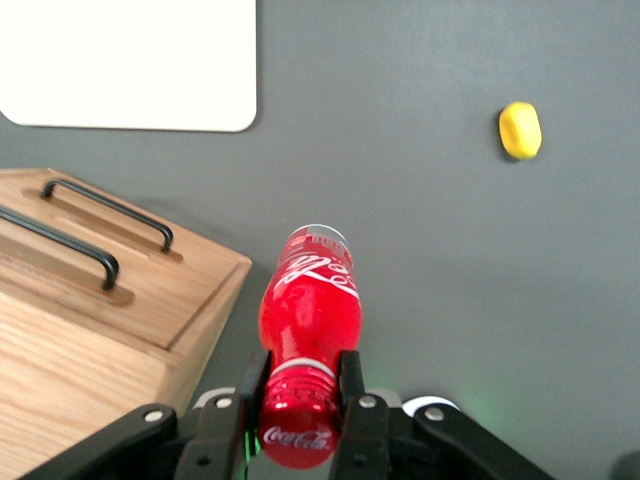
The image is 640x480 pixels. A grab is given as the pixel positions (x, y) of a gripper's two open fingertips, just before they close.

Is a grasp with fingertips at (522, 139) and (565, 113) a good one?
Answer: No

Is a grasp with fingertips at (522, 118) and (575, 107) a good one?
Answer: No

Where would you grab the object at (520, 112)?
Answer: [[516, 162], [519, 100]]

